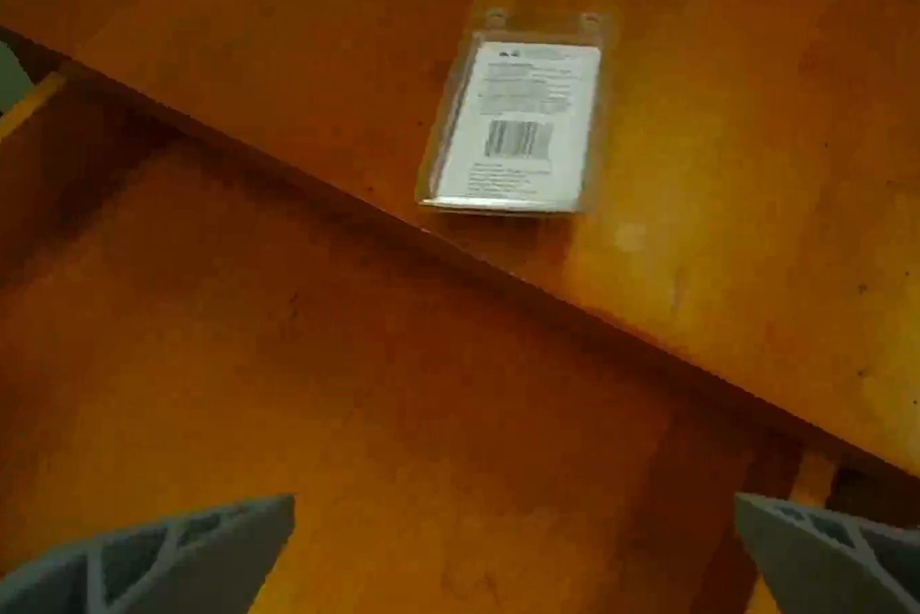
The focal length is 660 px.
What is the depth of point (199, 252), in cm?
37.5
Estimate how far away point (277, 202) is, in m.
0.393
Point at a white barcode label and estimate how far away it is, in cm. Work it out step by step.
Pixel: (523, 119)
Endpoints: (455, 116), (588, 135)
Apparent span = √((588 − 455)² + (135 − 116)²) = 134 px
Actual span ≈ 5.8 cm
Distance from the camera = focal length × actual span / apparent span = 660 × 5.8 / 134 = 28.6 cm
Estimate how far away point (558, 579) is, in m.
0.305
